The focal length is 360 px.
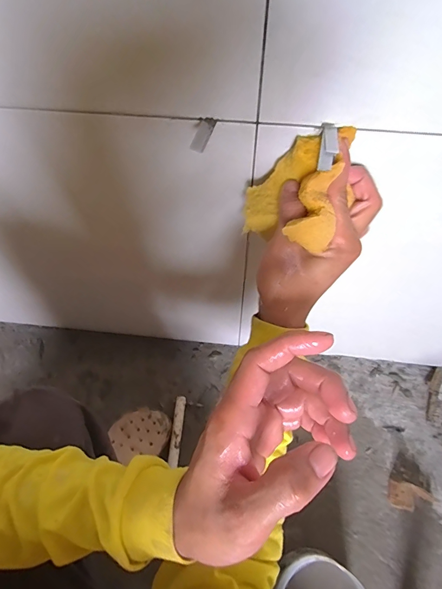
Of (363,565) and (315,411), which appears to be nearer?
(315,411)

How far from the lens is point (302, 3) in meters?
0.207

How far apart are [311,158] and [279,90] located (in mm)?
53

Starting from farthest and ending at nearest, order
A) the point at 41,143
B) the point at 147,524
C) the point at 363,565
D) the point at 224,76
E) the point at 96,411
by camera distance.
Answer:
the point at 96,411
the point at 363,565
the point at 41,143
the point at 224,76
the point at 147,524

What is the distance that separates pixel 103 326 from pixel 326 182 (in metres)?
0.697

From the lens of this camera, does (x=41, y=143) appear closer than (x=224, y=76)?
No

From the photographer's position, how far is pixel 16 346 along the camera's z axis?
2.805 ft

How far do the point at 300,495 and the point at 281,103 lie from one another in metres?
0.253

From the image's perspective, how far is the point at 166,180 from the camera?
1.169 ft

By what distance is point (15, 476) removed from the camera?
25.9 cm

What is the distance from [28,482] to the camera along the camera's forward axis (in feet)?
0.837

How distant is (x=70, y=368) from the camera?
2.725 ft

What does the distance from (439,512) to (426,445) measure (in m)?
0.118

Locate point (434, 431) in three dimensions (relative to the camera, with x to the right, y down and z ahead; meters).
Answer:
(0.442, 0.284, 0.746)

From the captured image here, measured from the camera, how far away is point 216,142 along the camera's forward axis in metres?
0.300

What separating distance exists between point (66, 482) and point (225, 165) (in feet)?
0.917

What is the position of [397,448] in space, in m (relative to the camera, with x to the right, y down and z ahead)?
(0.356, 0.310, 0.725)

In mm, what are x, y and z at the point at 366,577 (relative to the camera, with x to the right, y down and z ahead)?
(256, 499, 635)

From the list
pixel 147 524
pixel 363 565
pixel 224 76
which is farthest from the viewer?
pixel 363 565

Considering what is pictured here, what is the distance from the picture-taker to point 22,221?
0.523m

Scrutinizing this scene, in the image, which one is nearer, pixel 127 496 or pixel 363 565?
pixel 127 496

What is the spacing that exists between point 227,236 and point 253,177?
0.312 ft

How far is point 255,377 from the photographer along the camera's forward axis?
20.2cm
